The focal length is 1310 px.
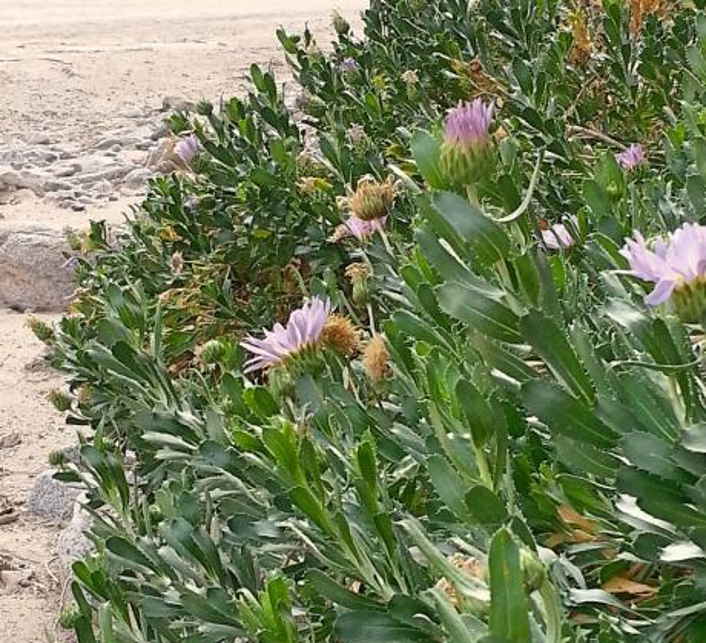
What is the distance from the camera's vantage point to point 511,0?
2868 millimetres

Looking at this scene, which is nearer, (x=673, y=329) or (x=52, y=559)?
(x=673, y=329)

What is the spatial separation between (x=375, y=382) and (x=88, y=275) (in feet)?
5.99

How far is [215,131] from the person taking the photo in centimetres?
308

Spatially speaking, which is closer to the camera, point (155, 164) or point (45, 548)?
point (45, 548)

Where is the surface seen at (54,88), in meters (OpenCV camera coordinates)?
(-1.96, -1.53, 8.56)

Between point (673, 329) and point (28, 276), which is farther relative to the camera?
point (28, 276)

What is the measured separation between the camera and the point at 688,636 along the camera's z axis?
1.02m

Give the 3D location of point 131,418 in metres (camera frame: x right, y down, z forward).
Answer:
(-0.35, 0.15, 2.08)

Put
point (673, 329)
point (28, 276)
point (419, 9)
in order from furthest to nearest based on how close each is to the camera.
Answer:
1. point (28, 276)
2. point (419, 9)
3. point (673, 329)

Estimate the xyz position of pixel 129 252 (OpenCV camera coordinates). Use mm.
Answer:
(-548, -169, 3197)

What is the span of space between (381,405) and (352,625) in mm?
536

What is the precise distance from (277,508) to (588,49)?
208cm

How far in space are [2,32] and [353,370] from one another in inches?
365

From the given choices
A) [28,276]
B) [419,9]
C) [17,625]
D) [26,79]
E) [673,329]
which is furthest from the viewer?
[26,79]

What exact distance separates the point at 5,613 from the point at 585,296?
1.63 metres

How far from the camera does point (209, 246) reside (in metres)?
2.91

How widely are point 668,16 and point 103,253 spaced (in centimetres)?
158

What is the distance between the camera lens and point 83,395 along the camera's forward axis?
98.4 inches

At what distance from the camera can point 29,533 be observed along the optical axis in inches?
119

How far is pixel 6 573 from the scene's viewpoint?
9.34 feet

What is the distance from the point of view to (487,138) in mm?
1158

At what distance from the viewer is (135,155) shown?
6710 mm
